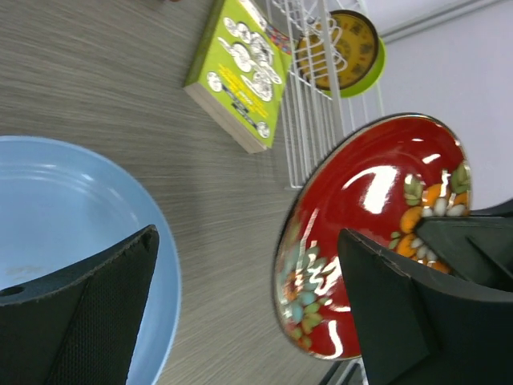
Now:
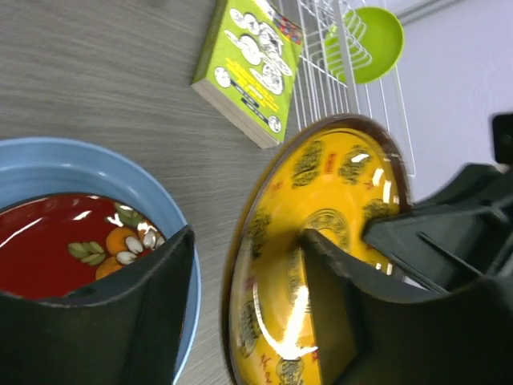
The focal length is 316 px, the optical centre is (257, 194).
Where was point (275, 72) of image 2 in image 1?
[265, 80]
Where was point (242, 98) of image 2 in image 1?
[232, 103]
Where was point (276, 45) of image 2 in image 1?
[266, 54]
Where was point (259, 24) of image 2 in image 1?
[251, 33]
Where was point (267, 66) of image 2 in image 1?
[257, 74]
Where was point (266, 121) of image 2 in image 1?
[255, 126]
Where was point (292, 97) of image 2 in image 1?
[280, 105]
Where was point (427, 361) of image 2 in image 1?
on the gripper
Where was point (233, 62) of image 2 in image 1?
[225, 68]
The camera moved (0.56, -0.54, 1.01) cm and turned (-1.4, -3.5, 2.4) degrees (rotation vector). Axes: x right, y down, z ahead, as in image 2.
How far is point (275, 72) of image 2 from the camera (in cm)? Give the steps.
In image 1: (265, 80)
Lens distortion: small
With the camera's turn undone = (265, 80) rotated by (1.4, 3.5, -2.4) degrees = (280, 70)
Shift in x = 280 - 275 = 5 px, too small to triangulate
Depth by eye ≈ 41.0 cm
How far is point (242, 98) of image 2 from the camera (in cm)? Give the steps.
In image 1: (232, 103)
Lens distortion: small
With the camera's turn undone = (232, 103) rotated by (1.4, 3.5, -2.4) degrees = (247, 96)
Shift in x = 247 - 242 = 5 px, too small to triangulate
Depth by eye ≈ 35.3 cm
